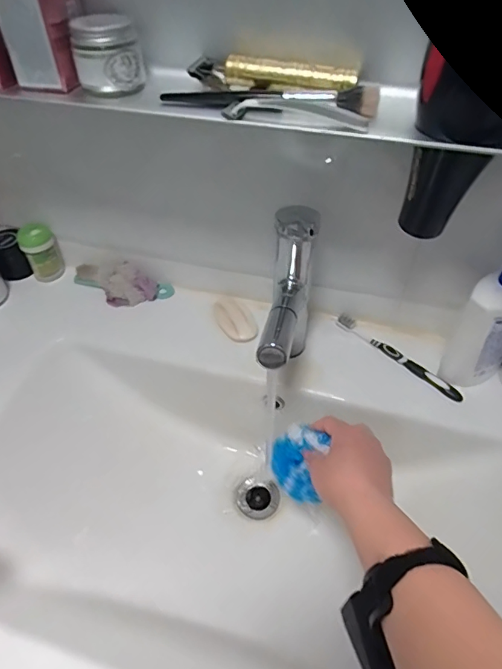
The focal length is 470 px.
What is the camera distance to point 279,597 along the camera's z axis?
57.8 centimetres

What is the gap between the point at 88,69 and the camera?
1.389 feet

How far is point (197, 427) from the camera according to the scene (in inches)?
26.48

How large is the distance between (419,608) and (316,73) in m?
0.413

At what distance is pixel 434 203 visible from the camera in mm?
422

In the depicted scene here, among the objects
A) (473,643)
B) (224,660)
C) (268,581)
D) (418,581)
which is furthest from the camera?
(268,581)

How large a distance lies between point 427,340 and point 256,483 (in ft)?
1.021

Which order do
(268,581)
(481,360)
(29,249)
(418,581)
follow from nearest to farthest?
1. (418,581)
2. (481,360)
3. (268,581)
4. (29,249)

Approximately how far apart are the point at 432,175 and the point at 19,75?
1.285 ft

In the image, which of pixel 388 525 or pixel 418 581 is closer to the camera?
pixel 418 581

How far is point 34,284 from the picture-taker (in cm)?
73.7

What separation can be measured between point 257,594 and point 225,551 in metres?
0.066

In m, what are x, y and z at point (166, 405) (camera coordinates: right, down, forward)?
(-0.118, 0.100, 0.654)

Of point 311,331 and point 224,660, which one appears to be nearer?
point 224,660

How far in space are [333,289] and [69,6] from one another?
1.368ft

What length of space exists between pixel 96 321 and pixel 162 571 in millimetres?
351

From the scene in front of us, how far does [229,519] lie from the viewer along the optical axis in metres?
0.634

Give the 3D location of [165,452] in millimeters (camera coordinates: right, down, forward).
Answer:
(-121, 166, 655)

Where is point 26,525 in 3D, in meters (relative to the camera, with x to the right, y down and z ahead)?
(-0.275, 0.234, 0.571)

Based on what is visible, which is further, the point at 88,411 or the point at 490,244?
the point at 88,411

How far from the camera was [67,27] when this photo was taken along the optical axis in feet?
1.352

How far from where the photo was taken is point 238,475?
26.25 inches

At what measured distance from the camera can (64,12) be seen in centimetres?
41.5
